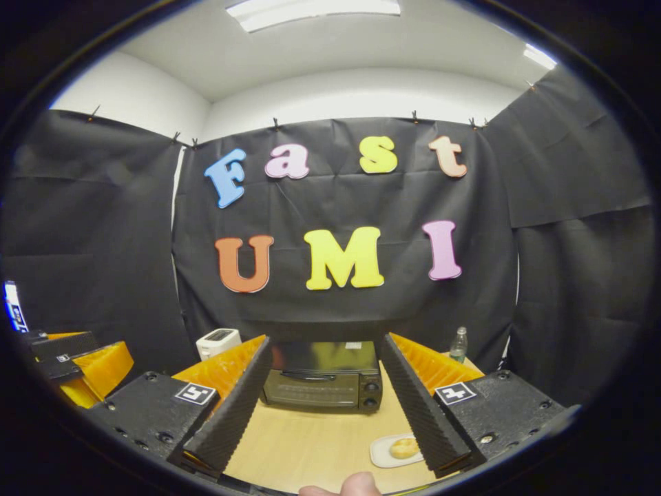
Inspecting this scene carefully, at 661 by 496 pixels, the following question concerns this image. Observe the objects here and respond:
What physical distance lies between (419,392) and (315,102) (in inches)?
67.52

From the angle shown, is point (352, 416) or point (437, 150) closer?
point (352, 416)

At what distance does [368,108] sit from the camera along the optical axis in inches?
46.43

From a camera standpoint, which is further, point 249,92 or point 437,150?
point 249,92

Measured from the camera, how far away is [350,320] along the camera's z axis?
3.102 feet

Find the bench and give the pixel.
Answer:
(310, 441)

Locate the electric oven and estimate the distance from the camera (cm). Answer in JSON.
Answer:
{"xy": [323, 385], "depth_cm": 47.0}

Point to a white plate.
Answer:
[385,456]

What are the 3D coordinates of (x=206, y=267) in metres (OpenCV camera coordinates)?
(-0.629, 0.110, 0.987)

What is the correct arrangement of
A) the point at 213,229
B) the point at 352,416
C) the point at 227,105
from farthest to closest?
the point at 227,105, the point at 213,229, the point at 352,416

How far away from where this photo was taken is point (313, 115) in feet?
3.967

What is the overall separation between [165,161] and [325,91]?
1234 millimetres

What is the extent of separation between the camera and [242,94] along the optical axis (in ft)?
4.269

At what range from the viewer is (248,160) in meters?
1.105

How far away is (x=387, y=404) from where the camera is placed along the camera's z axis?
1.602ft

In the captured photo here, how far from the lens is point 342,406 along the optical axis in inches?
18.21

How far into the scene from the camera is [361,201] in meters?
1.051

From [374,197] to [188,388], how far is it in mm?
1082

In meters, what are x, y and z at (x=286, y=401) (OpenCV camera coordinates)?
(-0.127, 0.510, 0.487)

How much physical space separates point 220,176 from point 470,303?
1492 mm
